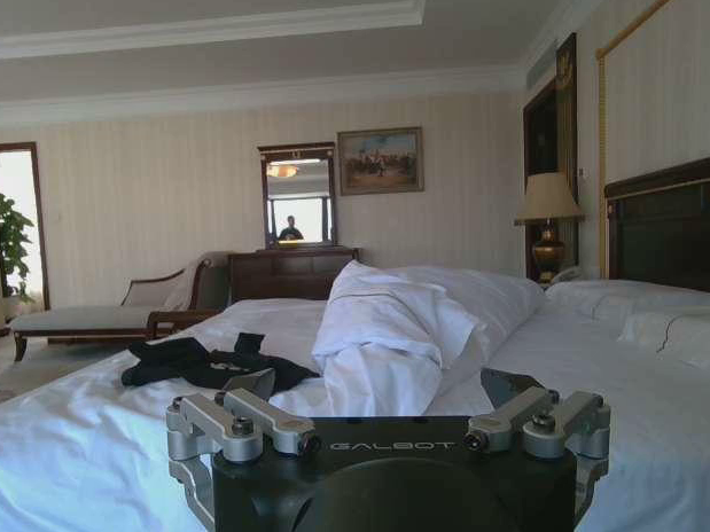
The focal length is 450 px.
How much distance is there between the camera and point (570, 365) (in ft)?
3.90

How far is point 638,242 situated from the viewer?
7.347 feet

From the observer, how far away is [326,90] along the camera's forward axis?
168.88 inches

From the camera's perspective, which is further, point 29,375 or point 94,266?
point 94,266

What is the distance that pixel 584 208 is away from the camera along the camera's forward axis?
2.94 m

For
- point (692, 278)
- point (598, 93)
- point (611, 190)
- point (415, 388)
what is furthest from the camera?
point (598, 93)

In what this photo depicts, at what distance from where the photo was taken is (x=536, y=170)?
4025 mm

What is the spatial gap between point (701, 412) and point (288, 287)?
3.32 m

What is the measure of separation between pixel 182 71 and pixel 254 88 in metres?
0.67

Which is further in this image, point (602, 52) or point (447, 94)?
point (447, 94)

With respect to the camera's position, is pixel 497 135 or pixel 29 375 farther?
pixel 497 135

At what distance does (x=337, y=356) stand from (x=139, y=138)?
430.0cm

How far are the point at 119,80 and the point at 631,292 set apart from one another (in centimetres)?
429.5

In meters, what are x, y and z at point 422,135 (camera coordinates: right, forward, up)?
(0.631, 4.249, 1.216)

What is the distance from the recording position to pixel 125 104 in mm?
4429

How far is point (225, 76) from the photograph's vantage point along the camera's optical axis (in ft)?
13.35

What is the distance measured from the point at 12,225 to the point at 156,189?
71.53 inches

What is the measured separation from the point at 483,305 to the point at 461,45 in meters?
3.03

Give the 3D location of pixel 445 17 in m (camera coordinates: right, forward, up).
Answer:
(0.639, 3.210, 1.754)

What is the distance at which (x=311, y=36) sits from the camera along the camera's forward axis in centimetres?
336.8

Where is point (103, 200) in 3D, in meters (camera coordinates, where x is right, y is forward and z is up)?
(-2.510, 4.495, 0.658)

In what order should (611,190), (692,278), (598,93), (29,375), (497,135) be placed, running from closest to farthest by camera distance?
1. (692,278)
2. (611,190)
3. (598,93)
4. (29,375)
5. (497,135)

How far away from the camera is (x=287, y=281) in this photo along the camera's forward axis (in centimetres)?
393.2
